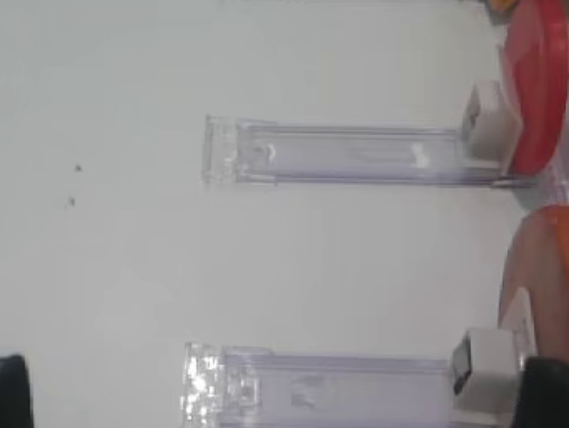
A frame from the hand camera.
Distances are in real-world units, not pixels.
Measured point to point, the spot at pixel 67,257 and the spot at pixel 471,215 are 19 centimetres apart.
In the depth comparison of the spot at pixel 438,383 and the spot at pixel 410,159, the closer one is the spot at pixel 438,383.
The spot at pixel 471,215 lies at roughly 38 centimetres from the camera.
The spot at pixel 185,170 sits 40 centimetres from the camera.
Of the two, the spot at pixel 138,19 and the spot at pixel 67,257, the one nearest the camera is the spot at pixel 67,257.
In the real scene, the spot at pixel 438,383 and the spot at pixel 167,92 are separated by 21 centimetres, point to point.
